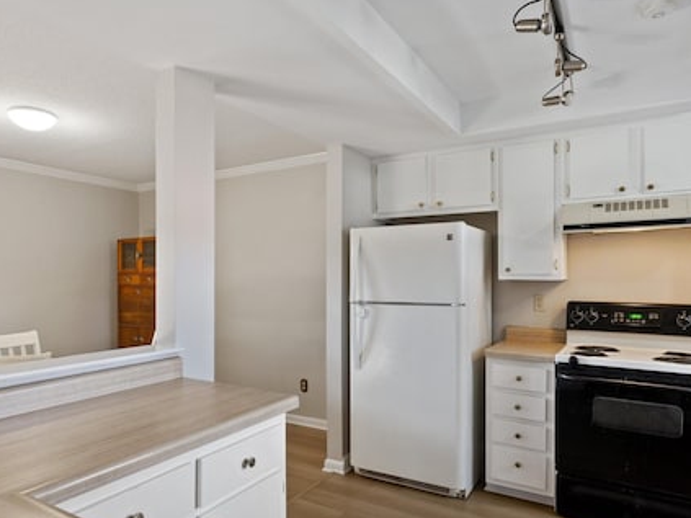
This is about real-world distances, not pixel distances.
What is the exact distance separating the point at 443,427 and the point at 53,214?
3.88m

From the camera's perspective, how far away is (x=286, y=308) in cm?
434

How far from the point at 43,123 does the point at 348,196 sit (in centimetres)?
192

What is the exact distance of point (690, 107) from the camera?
2.69 meters

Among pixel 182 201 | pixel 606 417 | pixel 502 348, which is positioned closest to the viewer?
pixel 182 201

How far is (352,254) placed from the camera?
324 centimetres

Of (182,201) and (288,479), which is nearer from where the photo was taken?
(182,201)

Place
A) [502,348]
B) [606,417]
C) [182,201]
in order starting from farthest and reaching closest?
[502,348] > [606,417] > [182,201]

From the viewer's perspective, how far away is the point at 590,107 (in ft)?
9.26

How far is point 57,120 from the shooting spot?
3.11 meters

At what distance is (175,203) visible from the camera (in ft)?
6.59

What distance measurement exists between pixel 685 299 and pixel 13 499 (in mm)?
3358

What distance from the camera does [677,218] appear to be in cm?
268

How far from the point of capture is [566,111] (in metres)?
2.87

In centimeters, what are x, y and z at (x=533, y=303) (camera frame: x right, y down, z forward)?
(126, 30, 343)

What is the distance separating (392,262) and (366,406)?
0.94m

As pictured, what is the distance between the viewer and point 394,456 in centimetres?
310

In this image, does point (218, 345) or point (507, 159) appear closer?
point (507, 159)

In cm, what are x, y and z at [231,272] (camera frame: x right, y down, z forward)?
(-108, 13, 467)

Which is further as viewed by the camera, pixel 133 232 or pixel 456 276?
pixel 133 232

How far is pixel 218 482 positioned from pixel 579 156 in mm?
2696

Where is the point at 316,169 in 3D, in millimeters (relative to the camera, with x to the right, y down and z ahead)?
(-254, -751, 4249)

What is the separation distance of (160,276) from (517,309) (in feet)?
7.98
